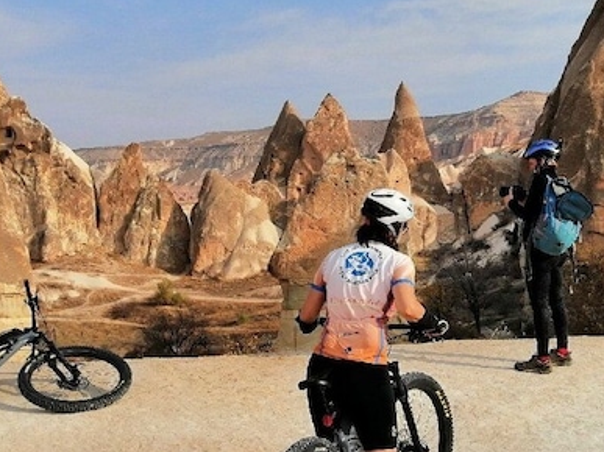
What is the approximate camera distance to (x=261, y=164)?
45009 mm

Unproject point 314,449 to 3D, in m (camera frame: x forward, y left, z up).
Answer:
(3.32, -0.05, -0.82)

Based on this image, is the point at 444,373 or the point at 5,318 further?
the point at 5,318

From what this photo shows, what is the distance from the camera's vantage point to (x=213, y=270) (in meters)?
34.1

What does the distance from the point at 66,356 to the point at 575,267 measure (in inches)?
149

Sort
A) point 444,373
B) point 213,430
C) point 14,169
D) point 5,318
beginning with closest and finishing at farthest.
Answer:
1. point 213,430
2. point 444,373
3. point 5,318
4. point 14,169

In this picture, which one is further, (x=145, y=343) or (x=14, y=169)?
(x=14, y=169)

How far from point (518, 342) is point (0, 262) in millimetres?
5419

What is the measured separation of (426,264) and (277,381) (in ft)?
64.0

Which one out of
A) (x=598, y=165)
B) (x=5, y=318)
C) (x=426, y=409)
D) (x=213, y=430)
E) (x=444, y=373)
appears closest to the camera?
(x=426, y=409)

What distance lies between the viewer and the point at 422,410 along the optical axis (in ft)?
15.7

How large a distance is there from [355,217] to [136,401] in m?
4.69

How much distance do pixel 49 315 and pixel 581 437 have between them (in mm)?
22075

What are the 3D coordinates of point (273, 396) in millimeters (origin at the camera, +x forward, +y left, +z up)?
(6430, 195, -1213)

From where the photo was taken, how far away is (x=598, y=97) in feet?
68.0

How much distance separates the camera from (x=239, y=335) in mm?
22649

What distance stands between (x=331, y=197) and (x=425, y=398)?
5787 millimetres

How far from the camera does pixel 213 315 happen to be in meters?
26.4

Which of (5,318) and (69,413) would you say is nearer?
(69,413)

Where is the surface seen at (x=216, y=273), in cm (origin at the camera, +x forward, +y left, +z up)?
(3403, 315, -178)

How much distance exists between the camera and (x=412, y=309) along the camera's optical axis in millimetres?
3469

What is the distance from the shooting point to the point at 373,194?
12.2ft

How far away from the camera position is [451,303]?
1967cm
